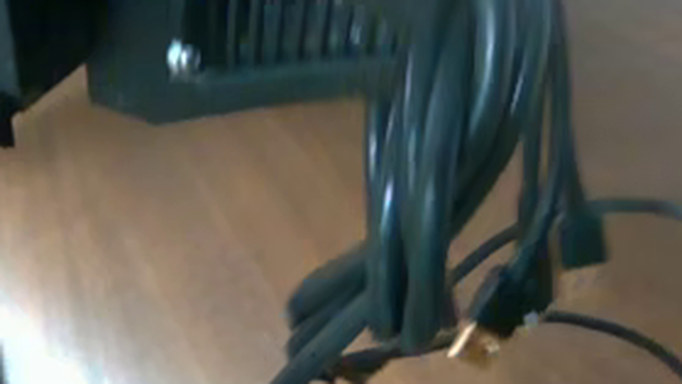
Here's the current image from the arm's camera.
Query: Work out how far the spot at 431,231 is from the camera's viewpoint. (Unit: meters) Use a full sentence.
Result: Looking through the camera, the spot at 431,231 is about 0.140 meters away.
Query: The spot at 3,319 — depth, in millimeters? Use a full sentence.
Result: The camera is separated from the spot at 3,319 by 666 millimeters.
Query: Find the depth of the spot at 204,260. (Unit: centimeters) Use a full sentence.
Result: The spot at 204,260 appears at a camera distance of 64.5 centimeters.
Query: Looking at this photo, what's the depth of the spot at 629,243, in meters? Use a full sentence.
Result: The estimated depth of the spot at 629,243 from the camera is 0.533 meters.
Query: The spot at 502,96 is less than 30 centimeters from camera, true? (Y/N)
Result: Y
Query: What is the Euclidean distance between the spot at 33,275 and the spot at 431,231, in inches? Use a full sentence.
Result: The spot at 33,275 and the spot at 431,231 sit about 25.1 inches from each other.
